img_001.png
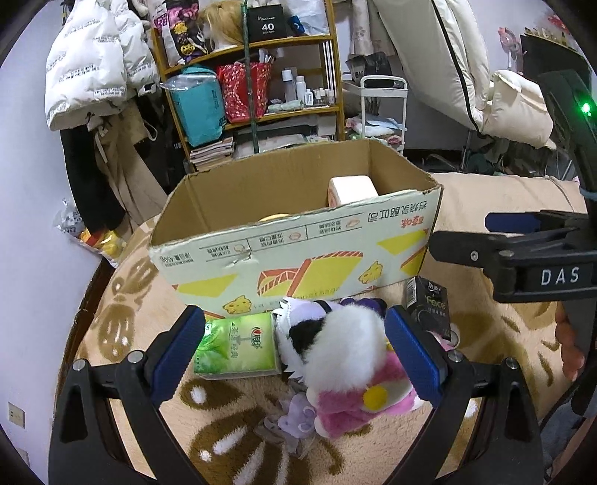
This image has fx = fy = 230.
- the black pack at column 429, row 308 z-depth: 18 cm
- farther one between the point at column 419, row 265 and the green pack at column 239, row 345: the point at column 419, row 265
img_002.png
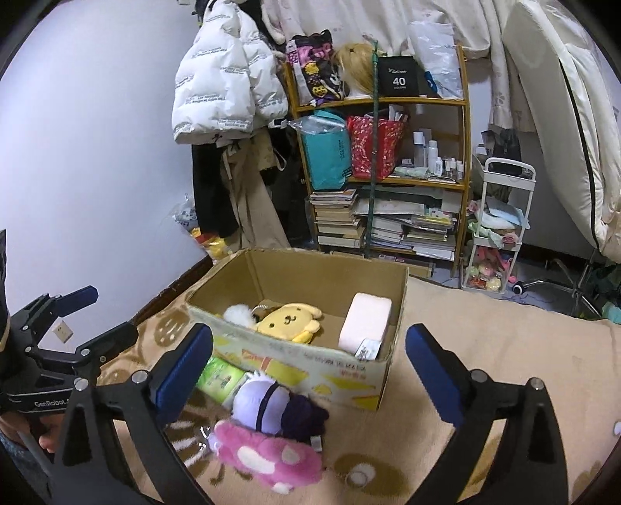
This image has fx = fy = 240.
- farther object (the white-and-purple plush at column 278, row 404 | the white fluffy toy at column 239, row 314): the white fluffy toy
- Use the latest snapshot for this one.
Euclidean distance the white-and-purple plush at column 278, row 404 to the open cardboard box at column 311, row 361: 8 cm
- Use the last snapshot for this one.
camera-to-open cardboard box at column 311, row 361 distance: 20 cm
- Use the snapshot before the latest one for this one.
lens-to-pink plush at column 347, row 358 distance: 11 cm
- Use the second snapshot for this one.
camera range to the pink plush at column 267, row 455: 16 cm
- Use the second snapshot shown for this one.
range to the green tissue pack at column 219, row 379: 26 cm
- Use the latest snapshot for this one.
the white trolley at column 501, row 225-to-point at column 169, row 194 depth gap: 41 cm
